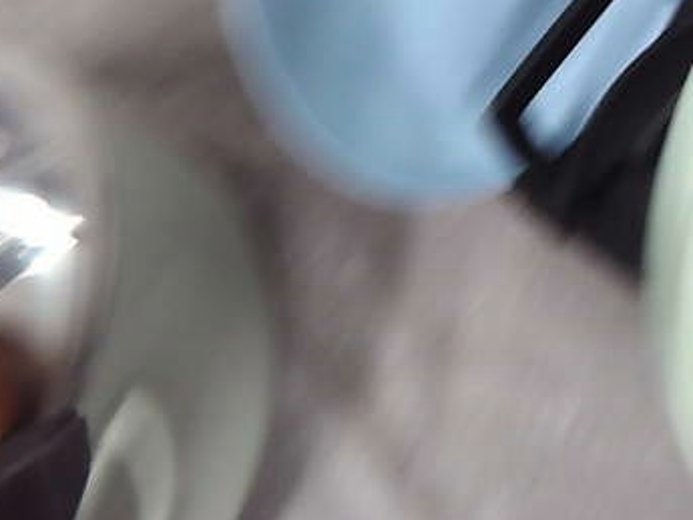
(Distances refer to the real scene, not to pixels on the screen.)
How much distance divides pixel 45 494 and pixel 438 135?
0.257 metres

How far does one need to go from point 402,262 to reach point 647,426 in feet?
0.397

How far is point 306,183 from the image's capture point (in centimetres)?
42.0

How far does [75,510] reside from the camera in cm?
11.6

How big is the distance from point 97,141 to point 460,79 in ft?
0.439

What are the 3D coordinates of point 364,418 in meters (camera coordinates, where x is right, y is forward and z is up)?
(0.008, 0.375, -0.065)

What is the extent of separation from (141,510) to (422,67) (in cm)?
17.9

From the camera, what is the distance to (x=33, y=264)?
0.403 m

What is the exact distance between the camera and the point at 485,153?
0.347 m

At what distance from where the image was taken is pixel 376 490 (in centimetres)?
36.4

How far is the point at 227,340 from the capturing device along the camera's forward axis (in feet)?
1.082

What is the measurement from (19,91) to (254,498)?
18.6 centimetres

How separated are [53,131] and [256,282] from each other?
121 millimetres

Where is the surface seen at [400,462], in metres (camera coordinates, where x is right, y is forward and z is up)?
(0.022, 0.363, -0.080)

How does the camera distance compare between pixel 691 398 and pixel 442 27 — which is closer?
pixel 691 398

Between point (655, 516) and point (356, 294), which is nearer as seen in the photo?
point (655, 516)

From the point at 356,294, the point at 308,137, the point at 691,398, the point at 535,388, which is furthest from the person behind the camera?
the point at 356,294

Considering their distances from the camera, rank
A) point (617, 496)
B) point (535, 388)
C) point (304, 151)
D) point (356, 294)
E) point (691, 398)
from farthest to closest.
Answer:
1. point (304, 151)
2. point (356, 294)
3. point (535, 388)
4. point (617, 496)
5. point (691, 398)

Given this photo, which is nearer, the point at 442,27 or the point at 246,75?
the point at 442,27

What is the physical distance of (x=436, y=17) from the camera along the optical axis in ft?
1.076

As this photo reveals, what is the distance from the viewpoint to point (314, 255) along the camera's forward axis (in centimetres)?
40.6

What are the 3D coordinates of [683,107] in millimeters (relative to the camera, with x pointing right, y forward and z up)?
(74, 194, 34)

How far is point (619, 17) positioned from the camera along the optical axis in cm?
35.1
